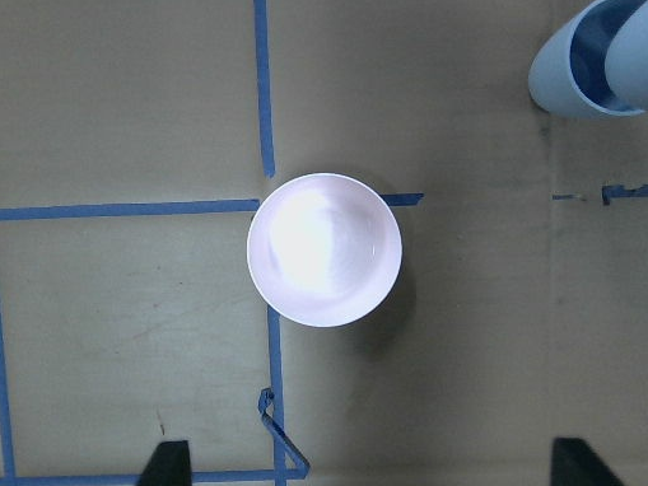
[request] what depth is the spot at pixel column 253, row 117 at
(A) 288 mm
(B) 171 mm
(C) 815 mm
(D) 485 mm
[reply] D
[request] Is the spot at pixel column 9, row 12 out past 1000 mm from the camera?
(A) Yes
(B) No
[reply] B
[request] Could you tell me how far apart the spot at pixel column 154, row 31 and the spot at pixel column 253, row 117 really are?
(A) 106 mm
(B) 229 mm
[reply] A
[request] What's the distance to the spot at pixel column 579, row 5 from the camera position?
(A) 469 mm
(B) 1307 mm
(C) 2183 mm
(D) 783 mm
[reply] A
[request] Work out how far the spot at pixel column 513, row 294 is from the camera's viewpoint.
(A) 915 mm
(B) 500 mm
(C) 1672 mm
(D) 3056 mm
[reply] B
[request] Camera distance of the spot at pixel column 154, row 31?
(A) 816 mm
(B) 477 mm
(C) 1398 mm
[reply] B
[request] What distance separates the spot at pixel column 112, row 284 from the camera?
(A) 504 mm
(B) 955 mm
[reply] A
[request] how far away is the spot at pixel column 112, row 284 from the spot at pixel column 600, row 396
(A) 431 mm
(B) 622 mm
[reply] A
